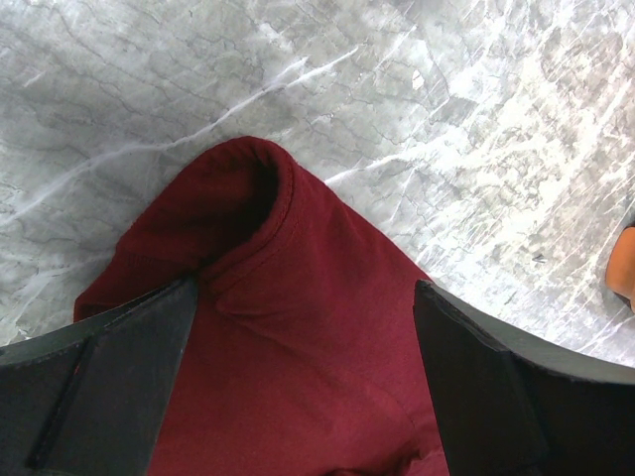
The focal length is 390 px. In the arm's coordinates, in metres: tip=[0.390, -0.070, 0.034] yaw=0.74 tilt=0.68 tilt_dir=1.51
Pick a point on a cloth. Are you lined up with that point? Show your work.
Cloth: at (301, 381)
Where the gripper would land if lowered vertically: (284, 271)
Error right in the image ≈ 0.012 m
Error up in the image ≈ -0.074 m
Image right, in the arm's axes = (cos(yaw), sin(yaw)) = (cos(0.74), sin(0.74)) = (0.738, 0.674)
Image up, in the arm's axes = (-sin(yaw), cos(yaw)) = (-0.674, 0.738)
Move = error right · image right + error up · image up = 0.012 · (0.738, 0.674) + (-0.074) · (-0.674, 0.738) = (0.059, -0.047) m
Goal = tip + move = (0.390, -0.070) + (0.059, -0.047) = (0.449, -0.117) m
Length of the move = √(0.059² + (-0.047)²) = 0.075 m
Lined up (within 0.02 m)? 0.075 ≥ 0.02, so no
